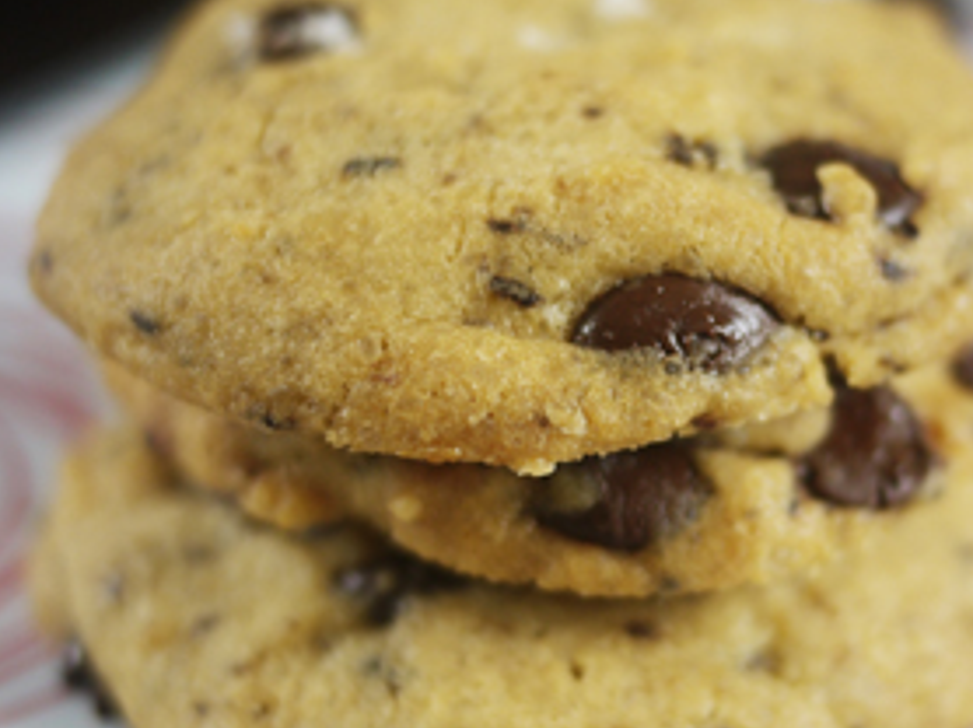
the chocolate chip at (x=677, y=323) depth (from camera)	7.2 in
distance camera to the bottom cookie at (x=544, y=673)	7.7 in
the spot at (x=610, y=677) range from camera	7.7 in
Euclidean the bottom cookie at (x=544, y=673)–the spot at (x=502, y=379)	0.9 in
